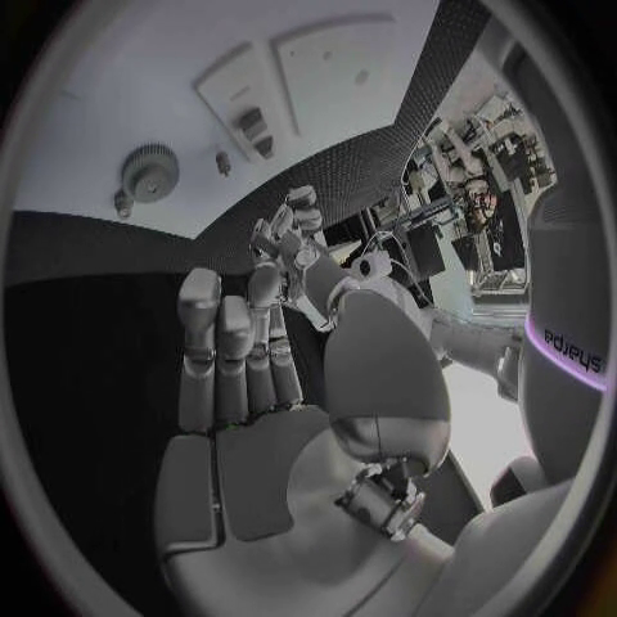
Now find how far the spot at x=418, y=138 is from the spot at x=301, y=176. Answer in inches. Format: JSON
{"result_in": 10.2}
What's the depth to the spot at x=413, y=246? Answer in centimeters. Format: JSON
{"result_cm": 97.7}
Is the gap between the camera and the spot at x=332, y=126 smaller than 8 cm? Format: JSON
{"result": false}
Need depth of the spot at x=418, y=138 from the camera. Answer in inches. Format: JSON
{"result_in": 9.5}
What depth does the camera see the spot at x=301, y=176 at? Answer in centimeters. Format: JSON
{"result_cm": 27.4}
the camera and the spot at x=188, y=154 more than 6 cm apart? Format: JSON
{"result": true}
